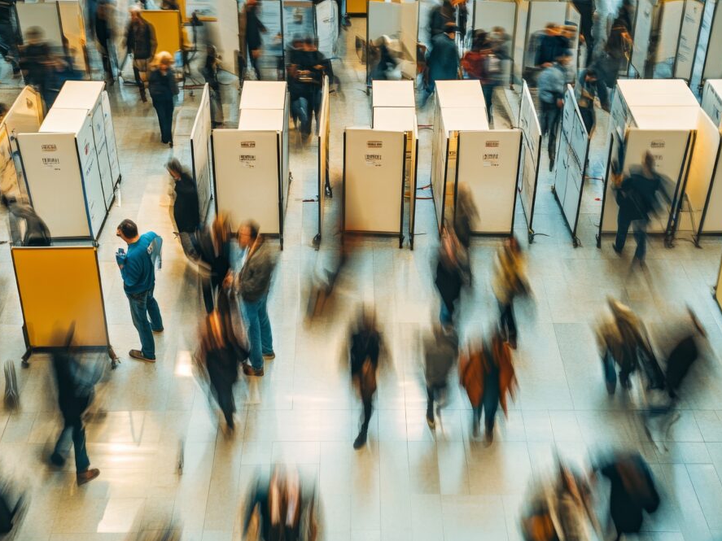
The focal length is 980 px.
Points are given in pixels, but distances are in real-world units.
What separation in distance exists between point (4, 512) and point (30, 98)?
7274mm

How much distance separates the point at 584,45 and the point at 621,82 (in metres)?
4.34

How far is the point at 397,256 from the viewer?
500 inches

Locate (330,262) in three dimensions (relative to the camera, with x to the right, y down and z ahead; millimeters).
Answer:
(-400, -105, 12637)

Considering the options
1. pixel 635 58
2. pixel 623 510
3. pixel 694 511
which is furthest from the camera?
pixel 635 58

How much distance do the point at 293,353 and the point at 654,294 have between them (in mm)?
4506

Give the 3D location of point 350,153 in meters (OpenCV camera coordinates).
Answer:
(-0.13, -1.48, 12.35)

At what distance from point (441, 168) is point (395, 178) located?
76 centimetres

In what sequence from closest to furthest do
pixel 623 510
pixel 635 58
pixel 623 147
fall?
pixel 623 510 < pixel 623 147 < pixel 635 58

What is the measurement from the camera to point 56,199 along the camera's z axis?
1257 centimetres

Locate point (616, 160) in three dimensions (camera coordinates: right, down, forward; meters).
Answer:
(3.21, -1.38, 12.28)

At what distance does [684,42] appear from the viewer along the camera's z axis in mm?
17155

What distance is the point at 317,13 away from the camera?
1726cm

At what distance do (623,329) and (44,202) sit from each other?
7.52 metres

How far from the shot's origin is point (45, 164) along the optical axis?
1225 cm

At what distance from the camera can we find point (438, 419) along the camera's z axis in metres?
10.0

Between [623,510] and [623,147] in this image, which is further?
[623,147]

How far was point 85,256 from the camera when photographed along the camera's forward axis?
1003 cm

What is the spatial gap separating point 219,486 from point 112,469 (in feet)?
3.55

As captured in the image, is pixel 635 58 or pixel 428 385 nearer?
pixel 428 385

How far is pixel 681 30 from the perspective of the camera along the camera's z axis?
1719 centimetres

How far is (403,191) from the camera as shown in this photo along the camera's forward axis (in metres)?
12.6

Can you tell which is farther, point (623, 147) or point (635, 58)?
point (635, 58)
